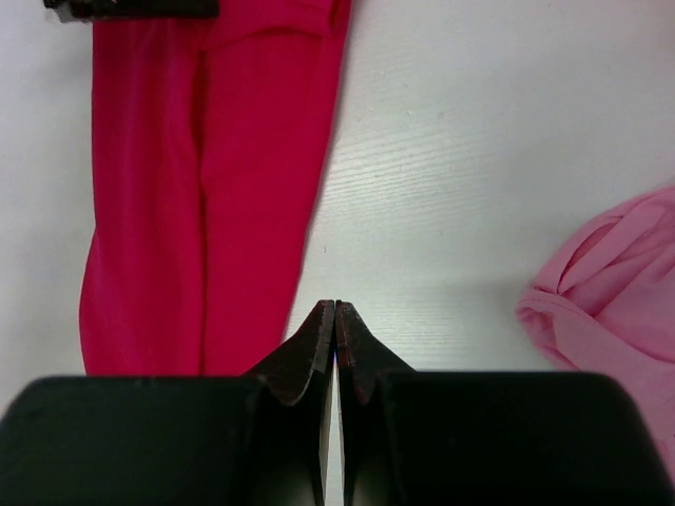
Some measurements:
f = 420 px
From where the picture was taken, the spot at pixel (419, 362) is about 11.1 inches away.
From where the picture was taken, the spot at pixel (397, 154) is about 10.7 inches away.
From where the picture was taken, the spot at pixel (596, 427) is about 1.2 inches away.
